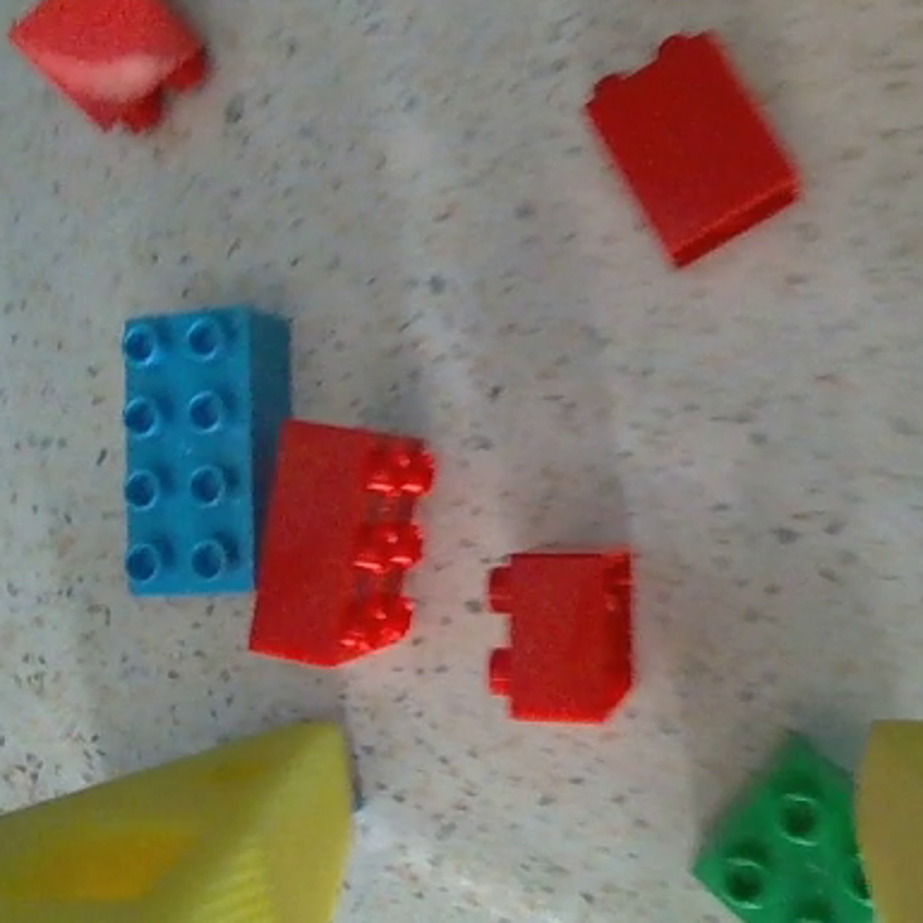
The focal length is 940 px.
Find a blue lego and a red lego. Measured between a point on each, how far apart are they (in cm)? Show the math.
Blue lego: pixel (209, 372), depth ≈ 20.7 cm
Red lego: pixel (689, 140), depth ≈ 19.4 cm
Offset across the image ≈ 11.5 cm
Depth offset = 20.7 - 19.4 = 1.3 cm
Distance = √(offset across the image² + depth offset²) = √(11.5² + 1.3²) = 11.6 cm
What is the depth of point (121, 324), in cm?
23.6
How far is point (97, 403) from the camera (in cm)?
23.5
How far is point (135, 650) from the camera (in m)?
0.228
